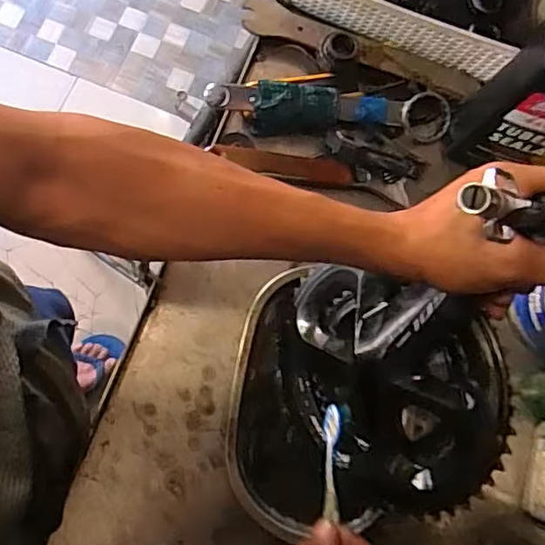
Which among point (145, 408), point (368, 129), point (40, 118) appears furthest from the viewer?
point (368, 129)

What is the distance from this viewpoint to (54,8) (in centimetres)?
143.8

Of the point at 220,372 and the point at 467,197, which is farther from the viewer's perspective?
the point at 220,372

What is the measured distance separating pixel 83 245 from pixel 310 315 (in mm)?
243

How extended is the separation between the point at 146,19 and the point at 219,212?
1371 mm

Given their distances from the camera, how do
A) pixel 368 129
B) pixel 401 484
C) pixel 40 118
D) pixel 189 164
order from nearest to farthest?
pixel 40 118 → pixel 189 164 → pixel 401 484 → pixel 368 129

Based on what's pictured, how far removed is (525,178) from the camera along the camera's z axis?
1.293 ft

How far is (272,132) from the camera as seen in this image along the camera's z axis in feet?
1.945

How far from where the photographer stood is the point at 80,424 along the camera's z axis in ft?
1.808

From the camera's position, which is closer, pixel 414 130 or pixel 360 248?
pixel 360 248

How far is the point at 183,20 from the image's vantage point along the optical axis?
152.2cm

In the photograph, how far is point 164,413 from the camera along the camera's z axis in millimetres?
539

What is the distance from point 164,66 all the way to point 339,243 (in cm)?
127.9

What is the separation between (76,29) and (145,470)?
1.313m

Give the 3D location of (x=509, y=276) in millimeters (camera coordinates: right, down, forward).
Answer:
(138, -2, 381)

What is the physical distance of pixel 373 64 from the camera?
612 mm

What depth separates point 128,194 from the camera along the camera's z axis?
1.106ft

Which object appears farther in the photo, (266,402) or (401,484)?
(266,402)

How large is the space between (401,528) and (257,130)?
0.381 m

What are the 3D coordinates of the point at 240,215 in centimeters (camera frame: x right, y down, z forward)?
(-2.2, -3.8, 36.9)

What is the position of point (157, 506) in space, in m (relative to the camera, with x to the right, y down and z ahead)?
(-0.103, 0.195, 0.526)

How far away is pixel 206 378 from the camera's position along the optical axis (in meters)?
0.549

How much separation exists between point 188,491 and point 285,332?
0.159m
